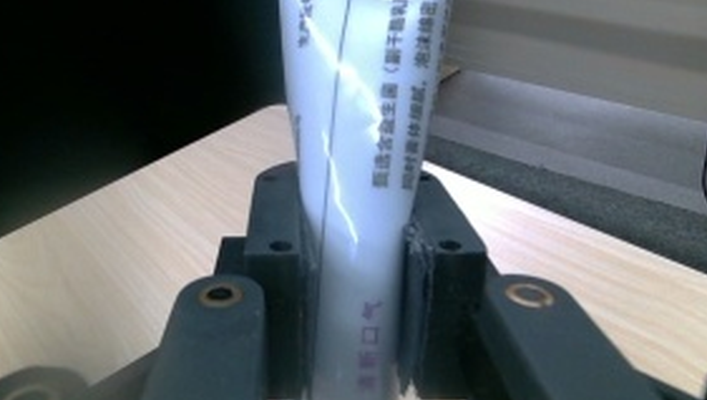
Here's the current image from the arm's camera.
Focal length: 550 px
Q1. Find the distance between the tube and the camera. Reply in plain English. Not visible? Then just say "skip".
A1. Approximately 3.1in.

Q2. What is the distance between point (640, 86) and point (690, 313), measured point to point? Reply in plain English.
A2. approx 47.8in

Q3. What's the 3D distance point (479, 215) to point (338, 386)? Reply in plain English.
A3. 16.5in

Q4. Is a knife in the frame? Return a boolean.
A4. false

